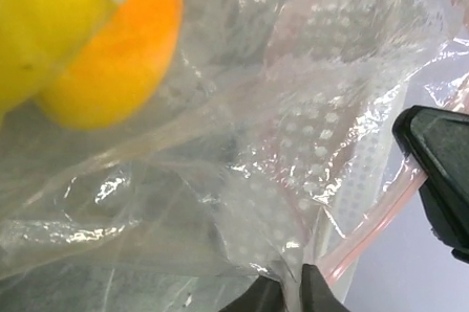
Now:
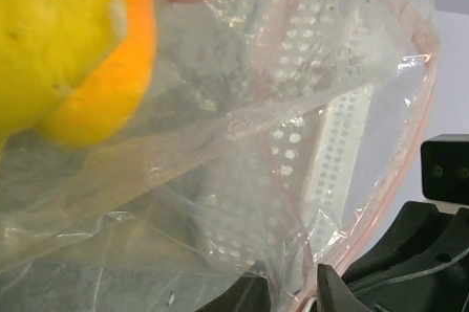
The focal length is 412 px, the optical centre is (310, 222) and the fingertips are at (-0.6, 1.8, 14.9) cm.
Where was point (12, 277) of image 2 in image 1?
[12, 278]
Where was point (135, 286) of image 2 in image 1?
[150, 287]
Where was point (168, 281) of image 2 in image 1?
[185, 282]
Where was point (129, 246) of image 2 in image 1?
[144, 245]
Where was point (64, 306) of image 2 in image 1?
[71, 308]
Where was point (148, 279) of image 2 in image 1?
[164, 280]
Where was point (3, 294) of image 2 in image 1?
[1, 296]
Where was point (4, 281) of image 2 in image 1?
[3, 282]
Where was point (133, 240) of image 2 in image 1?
[149, 238]
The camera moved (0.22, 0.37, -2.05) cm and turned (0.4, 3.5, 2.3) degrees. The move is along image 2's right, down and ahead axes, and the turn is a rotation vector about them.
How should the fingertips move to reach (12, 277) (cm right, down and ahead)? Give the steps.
Match in image 1: (12, 278)
Lens distortion: small
With the camera's turn undone = (12, 278) rotated by (-0.4, -3.5, -2.3) degrees = (-26, 297)
Shift in x = -26 - 12 = -38 px
Pixels from centre = -26 - 310 = -336 px
Depth = (focal length * move right - pixels from centre * move ahead) / shift = (412 * 0.22 - (-336) * (-2.05)) / (-38) = (90.64 - 688.8) / (-38) = -598.16 / (-38) = 15.7 cm
Right of the camera = (x - centre x) * depth / focal length = (12 - 310) * 15.7 / 412 = -11.4 cm
Down from the camera = (y - centre y) * depth / focal length = (277 - 222) * 15.7 / 412 = 2.1 cm
Offset = (right, down, depth) - fingertips = (-11.4, 2.1, 15.7) - (-0.6, 1.8, 14.9) = (-10.8, 0.3, 0.8) cm
Is that point where the fingertips would close? no
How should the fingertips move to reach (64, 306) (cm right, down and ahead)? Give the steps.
Match in image 1: (71, 308)
Lens distortion: small
With the camera's turn undone = (71, 308) rotated by (-0.4, -3.5, -2.3) degrees = (40, 325)
Shift in x = 40 - 64 = -24 px
Pixels from centre = 40 - 310 = -270 px
Depth = (focal length * move right - pixels from centre * move ahead) / shift = (412 * 0.22 - (-270) * (-2.05)) / (-24) = (90.64 - 553.5) / (-24) = -462.86 / (-24) = 19.3 cm
Right of the camera ≈ -11.7 cm
Down from the camera ≈ 4.0 cm
Offset = (right, down, depth) - fingertips = (-11.7, 4.0, 19.3) - (-0.6, 1.8, 14.9) = (-11.1, 2.2, 4.4) cm
Is that point where the fingertips would close? no
